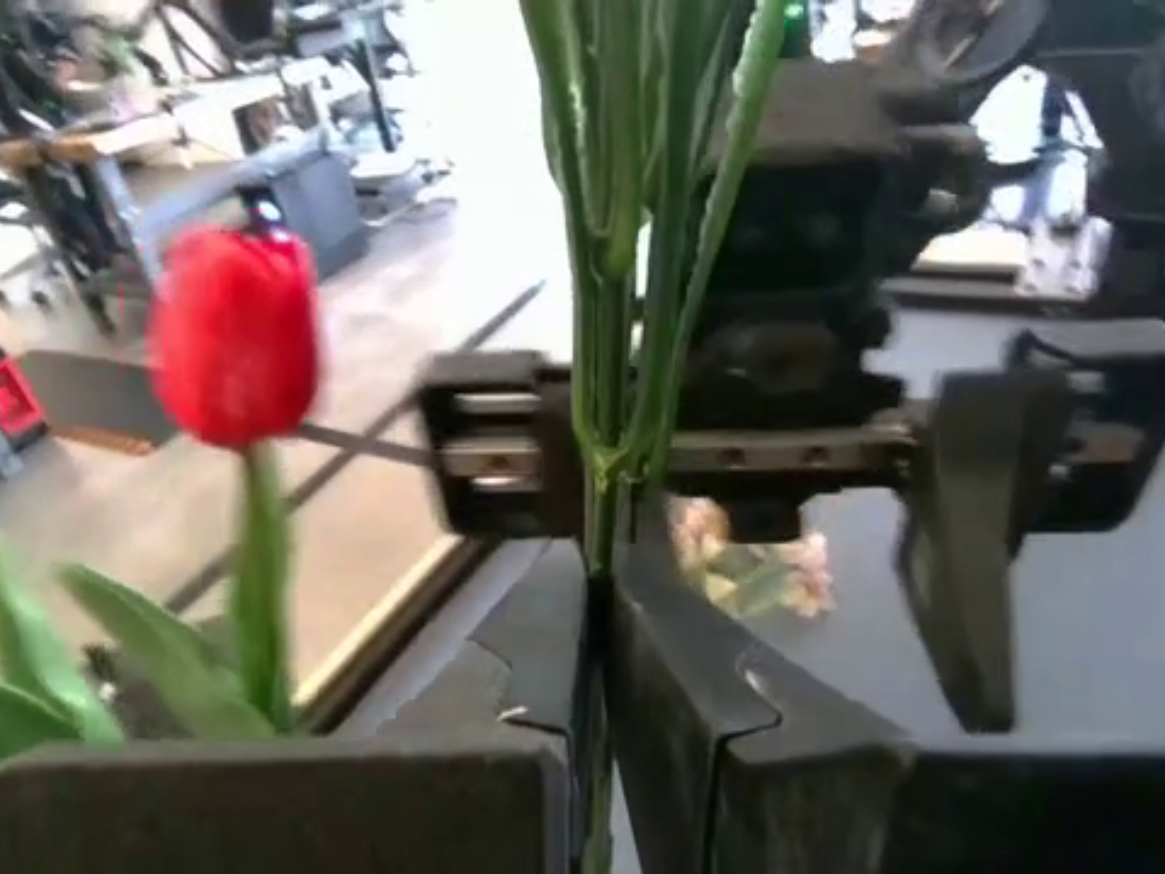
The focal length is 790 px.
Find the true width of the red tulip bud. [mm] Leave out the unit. 33
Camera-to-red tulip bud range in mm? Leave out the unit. 155
